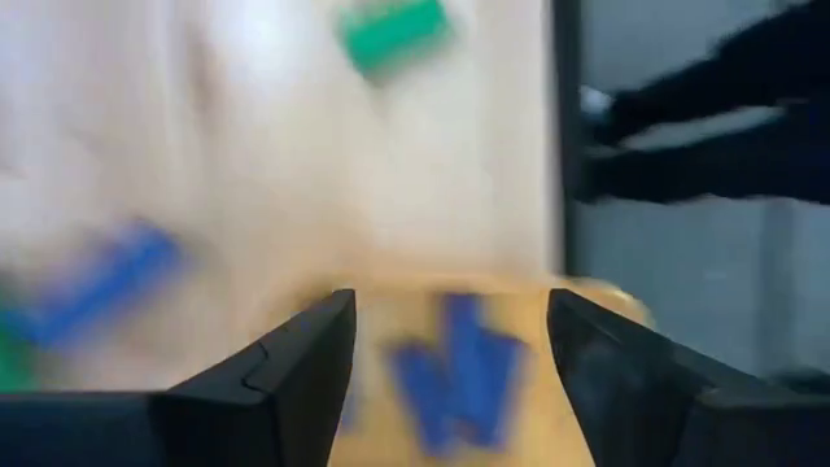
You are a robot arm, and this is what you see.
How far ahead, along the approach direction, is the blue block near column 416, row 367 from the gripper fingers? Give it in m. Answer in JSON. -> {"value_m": 0.124}
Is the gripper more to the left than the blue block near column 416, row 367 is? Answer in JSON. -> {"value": false}
